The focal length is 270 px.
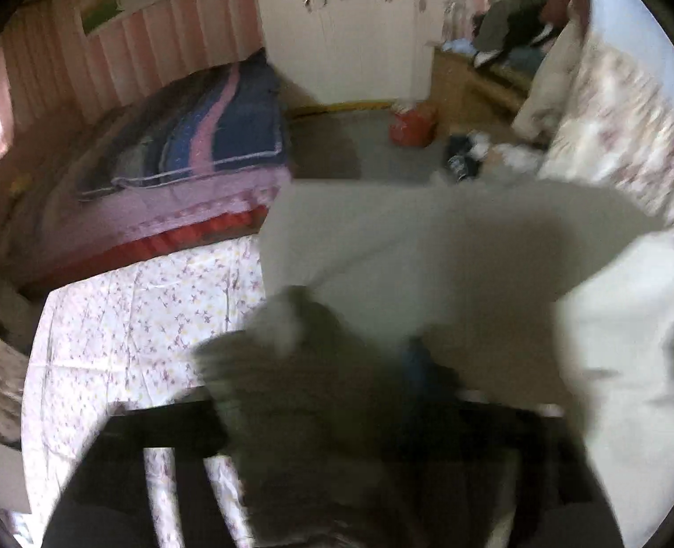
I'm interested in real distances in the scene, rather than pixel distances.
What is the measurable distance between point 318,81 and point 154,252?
5.783ft

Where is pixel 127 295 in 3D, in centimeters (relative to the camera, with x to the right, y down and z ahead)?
(-18.3, 1.9, 18.8)

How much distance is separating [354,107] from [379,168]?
0.954m

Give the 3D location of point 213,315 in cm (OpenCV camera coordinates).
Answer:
(-8.6, 2.9, 17.6)

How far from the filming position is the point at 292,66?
165.4cm

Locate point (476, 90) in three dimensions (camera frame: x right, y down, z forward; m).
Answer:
(0.793, -1.035, 1.151)

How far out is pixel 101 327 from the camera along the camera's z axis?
0.169 metres

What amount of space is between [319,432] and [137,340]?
6.44 inches

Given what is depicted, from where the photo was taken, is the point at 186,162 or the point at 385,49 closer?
the point at 186,162

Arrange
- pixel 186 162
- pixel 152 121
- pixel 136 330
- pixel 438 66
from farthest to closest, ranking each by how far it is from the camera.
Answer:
pixel 438 66
pixel 152 121
pixel 186 162
pixel 136 330

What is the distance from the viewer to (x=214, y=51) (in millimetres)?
1723

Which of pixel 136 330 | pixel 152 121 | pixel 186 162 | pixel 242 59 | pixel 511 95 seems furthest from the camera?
pixel 242 59

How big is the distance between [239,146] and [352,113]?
1583 mm

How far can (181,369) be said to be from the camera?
153 millimetres

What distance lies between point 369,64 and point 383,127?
0.598 meters

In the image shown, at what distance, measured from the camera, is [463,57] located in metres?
1.025

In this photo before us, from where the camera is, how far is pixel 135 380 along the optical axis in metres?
0.146

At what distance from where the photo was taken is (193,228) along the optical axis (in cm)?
100.3

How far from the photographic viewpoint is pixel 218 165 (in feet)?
2.650

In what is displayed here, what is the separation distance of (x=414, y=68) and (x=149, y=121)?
204.1 centimetres

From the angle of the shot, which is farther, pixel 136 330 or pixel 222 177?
pixel 222 177

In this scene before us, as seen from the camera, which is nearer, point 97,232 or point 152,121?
point 97,232

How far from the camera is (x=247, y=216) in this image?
1039 millimetres
